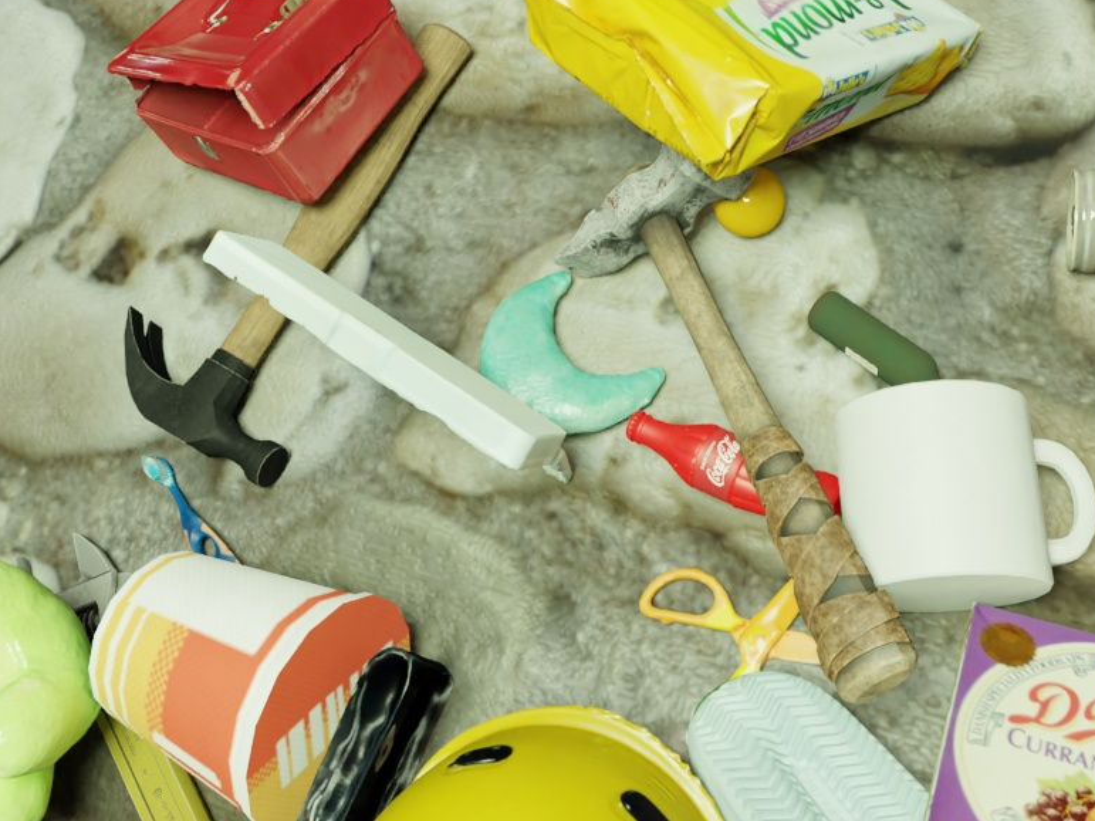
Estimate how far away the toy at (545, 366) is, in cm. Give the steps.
Edge pixels: (504, 298), (623, 421)
Actual size ≈ 9.6 cm
Size in pixels = sqrt((623 - 504)^2 + (421 - 298)^2) = 171 px
Focal length ≈ 1300 px
Distance = focal length * actual size / size in pixels = 1300 * 9.6 / 171 = 73.0 cm
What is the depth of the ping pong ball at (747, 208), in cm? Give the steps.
Edge pixels: (725, 229), (781, 182)
Actual size ≈ 4.1 cm
Size in pixels = sqrt((781 - 725)^2 + (229 - 182)^2) = 73 px
Distance = focal length * actual size / size in pixels = 1300 * 4.1 / 73 = 73.0 cm
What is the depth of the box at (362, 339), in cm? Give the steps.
Edge pixels: (213, 237), (557, 460)
Actual size ≈ 21.5 cm
Size in pixels = sqrt((557 - 213)^2 + (460 - 237)^2) = 410 px
Distance = focal length * actual size / size in pixels = 1300 * 21.5 / 410 = 68.2 cm
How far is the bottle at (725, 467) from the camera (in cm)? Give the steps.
Edge pixels: (627, 424), (840, 512)
Actual size ≈ 12.1 cm
Size in pixels = sqrt((840 - 627)^2 + (512 - 424)^2) = 230 px
Distance = focal length * actual size / size in pixels = 1300 * 12.1 / 230 = 68.4 cm
